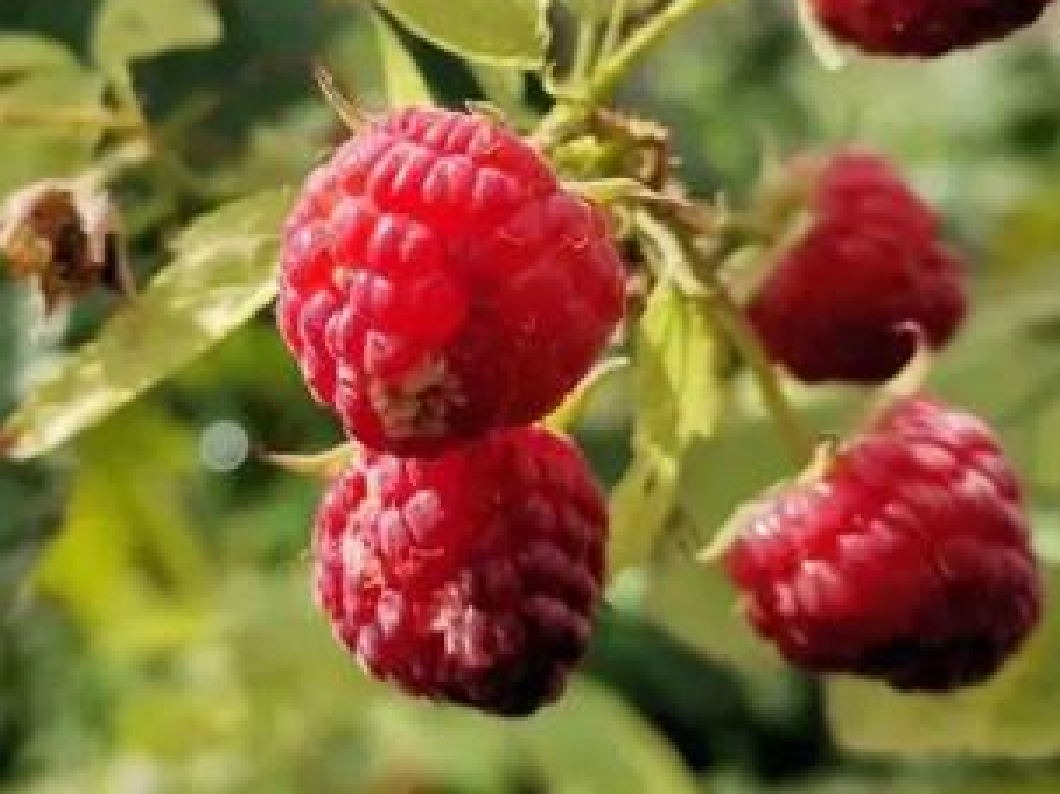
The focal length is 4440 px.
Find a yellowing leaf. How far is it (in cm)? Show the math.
Pixel: (159, 323)
Endpoints: (8, 456), (292, 197)
Apparent size = sqrt((292 - 8)**2 + (456 - 197)**2) = 384 px
True size ~ 2.3 cm
Distance = focal length * true size / apparent size = 4440 * 2.3 / 384 = 26.6 cm
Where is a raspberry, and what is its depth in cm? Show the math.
Pixel: (442, 281)
Endpoints: (285, 243), (613, 327)
Apparent size = sqrt((613 - 285)**2 + (327 - 243)**2) = 339 px
True size ~ 1.8 cm
Distance = focal length * true size / apparent size = 4440 * 1.8 / 339 = 23.6 cm
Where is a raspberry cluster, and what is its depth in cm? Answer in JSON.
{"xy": [540, 299], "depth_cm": 24.0}
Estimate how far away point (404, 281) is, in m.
0.239
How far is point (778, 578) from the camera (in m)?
0.263
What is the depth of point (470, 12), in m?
0.258
